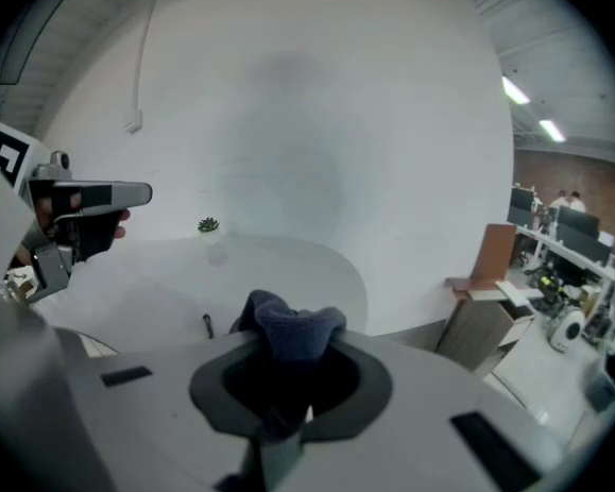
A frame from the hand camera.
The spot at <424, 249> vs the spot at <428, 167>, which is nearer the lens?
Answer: The nearer one is the spot at <428, 167>.
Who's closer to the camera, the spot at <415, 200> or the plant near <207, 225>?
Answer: The plant near <207, 225> sits closer.
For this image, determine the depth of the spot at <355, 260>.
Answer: Maybe 0.649 m.
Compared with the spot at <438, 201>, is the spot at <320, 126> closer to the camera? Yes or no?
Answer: yes
